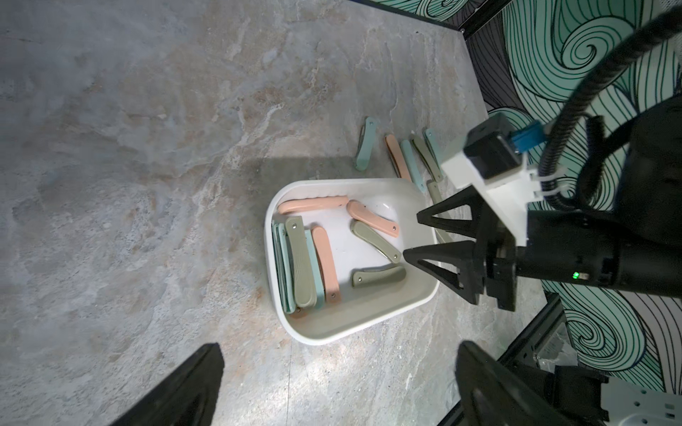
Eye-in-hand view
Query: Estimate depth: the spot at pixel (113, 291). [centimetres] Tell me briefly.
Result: Looking through the camera, the spot at pixel (113, 291) is about 22.2 centimetres away.
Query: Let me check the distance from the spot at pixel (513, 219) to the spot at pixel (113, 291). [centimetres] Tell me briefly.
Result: The spot at pixel (513, 219) and the spot at pixel (113, 291) are 34.7 centimetres apart.
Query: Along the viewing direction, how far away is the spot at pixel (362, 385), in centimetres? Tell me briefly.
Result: Relative to the camera, the spot at pixel (362, 385) sits at a depth of 32.5 centimetres.
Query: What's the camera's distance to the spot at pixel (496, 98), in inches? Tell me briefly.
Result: In camera coordinates, the spot at pixel (496, 98) has a depth of 26.5 inches.
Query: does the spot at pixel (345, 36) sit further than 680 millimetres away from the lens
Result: No
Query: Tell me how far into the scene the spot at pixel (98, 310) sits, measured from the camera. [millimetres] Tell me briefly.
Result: The spot at pixel (98, 310) has a depth from the camera of 215 millimetres.
